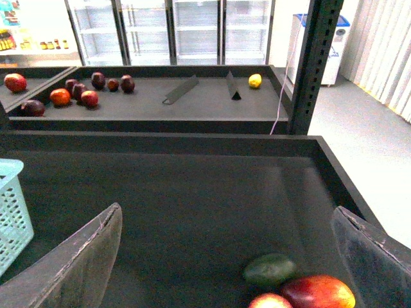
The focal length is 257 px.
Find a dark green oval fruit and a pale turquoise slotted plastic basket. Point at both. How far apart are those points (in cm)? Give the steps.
Dark green oval fruit: pixel (269, 270), depth ≈ 46.9 cm
Pale turquoise slotted plastic basket: pixel (12, 211), depth ≈ 50.4 cm
Gap in the image plane ≈ 51.1 cm
Depth gap = 50.4 - 46.9 = 3.5 cm
Total distance = √(gap in the image plane² + depth gap²) = √(51.1² + 3.5²) = 51.2 cm
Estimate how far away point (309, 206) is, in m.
0.664
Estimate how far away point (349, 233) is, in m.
0.088
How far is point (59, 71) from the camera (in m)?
1.582
